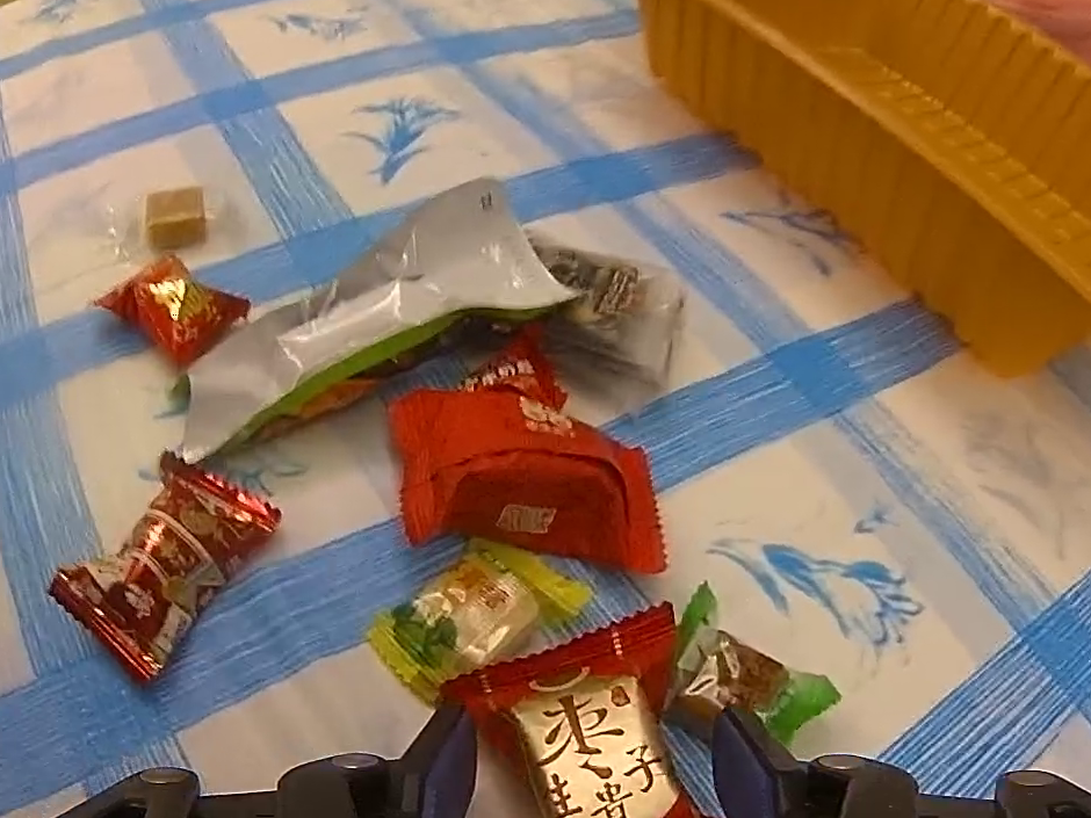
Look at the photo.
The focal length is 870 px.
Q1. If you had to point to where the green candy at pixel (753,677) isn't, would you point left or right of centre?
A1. left

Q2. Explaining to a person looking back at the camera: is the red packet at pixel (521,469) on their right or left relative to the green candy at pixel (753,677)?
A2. right

